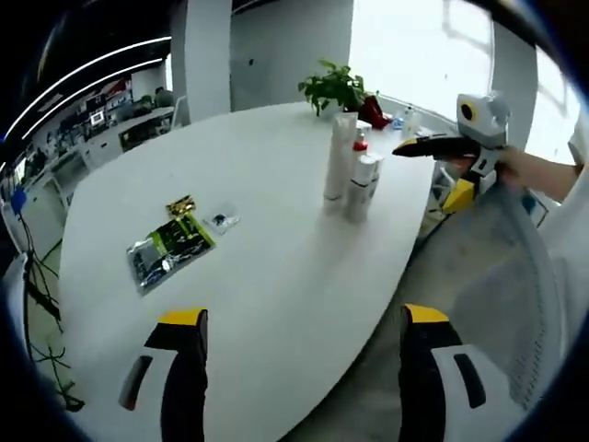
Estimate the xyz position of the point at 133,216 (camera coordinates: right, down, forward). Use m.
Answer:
(-0.383, -0.009, 0.333)

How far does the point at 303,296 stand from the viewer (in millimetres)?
245

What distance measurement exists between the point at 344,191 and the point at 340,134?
0.371 feet

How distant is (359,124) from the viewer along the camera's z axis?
30.6cm

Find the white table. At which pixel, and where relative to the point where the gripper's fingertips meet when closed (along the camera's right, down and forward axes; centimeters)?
[276, 276], offset (-2.9, 2.9, 14.3)

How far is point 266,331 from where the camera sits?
8.16 inches

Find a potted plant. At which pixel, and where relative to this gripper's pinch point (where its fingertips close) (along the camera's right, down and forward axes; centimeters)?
(336,87), offset (19.4, -72.6, 68.3)

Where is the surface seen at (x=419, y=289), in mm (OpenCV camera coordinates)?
(188, 108, 248)

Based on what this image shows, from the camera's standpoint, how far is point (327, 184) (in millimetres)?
341

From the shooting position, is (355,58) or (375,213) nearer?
(375,213)

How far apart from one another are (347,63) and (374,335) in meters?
2.733

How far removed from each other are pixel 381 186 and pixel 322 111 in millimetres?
725

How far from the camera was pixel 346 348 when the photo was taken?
19.3 cm

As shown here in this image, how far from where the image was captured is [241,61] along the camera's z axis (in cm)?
251.1

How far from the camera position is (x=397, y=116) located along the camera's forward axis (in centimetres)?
110.0

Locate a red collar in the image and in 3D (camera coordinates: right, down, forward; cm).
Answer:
(361,143), at (11.3, -14.0, 32.1)

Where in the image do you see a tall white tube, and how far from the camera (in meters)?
(338,157), 0.298 meters

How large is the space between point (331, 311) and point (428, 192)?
0.457 m

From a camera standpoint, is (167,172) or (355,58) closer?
(167,172)

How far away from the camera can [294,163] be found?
0.528 m

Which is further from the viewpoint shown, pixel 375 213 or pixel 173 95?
pixel 173 95
